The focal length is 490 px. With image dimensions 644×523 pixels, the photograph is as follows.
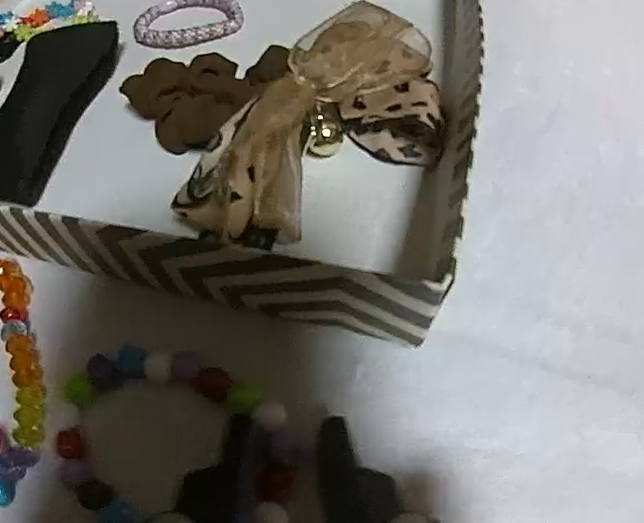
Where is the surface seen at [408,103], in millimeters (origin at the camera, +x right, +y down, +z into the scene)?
(32, -57, 170)

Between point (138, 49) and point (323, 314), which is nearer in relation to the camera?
point (323, 314)

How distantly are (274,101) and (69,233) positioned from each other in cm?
7.4

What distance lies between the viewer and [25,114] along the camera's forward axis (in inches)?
6.38

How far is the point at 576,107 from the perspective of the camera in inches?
8.08

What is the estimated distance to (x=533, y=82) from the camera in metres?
0.214

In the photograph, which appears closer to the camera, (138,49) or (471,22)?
(471,22)

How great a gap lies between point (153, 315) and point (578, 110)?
8.09 inches

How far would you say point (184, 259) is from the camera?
0.127m

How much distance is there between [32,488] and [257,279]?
9.3 centimetres

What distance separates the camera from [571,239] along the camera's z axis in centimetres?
16.3

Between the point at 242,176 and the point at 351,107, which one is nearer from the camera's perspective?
the point at 242,176

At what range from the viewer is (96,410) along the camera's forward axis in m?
0.129

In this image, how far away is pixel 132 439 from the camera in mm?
125

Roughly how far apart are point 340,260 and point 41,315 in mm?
103

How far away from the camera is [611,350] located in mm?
139

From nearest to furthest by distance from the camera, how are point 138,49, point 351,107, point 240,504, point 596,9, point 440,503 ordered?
point 240,504 → point 440,503 → point 351,107 → point 138,49 → point 596,9

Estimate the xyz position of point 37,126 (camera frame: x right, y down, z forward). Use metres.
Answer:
(-0.110, -0.056, 0.165)

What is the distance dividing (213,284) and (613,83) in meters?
0.232

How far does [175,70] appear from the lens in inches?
7.33

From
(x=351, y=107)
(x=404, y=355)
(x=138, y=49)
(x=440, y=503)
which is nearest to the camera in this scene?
(x=440, y=503)

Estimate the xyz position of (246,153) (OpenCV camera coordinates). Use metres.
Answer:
(-0.021, -0.031, 0.137)
